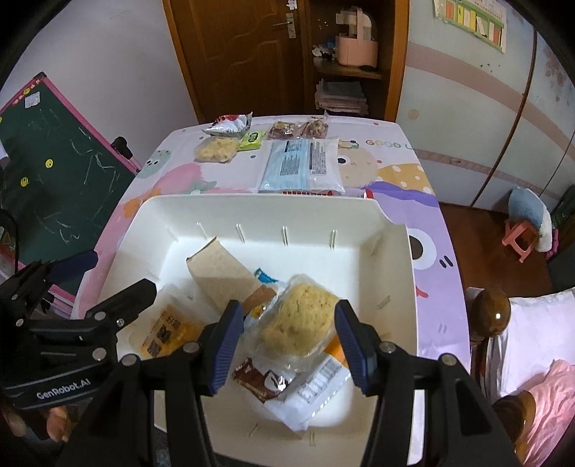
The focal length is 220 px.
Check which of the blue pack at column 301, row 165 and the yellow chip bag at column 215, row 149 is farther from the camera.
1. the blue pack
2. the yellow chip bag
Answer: 2.
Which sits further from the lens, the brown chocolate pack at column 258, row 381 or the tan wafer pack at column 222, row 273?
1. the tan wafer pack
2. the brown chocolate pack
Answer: 1.
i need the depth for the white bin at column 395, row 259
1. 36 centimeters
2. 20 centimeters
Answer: 2.
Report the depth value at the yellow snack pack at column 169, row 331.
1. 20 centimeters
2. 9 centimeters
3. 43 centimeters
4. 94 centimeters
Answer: 1.
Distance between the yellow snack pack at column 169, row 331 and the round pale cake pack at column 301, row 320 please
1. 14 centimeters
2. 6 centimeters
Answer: 1.
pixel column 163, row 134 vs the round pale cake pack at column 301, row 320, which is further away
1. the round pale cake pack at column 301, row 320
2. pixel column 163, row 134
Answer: 2.
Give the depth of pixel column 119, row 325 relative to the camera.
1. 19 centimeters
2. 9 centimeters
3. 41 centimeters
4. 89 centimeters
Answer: 2.
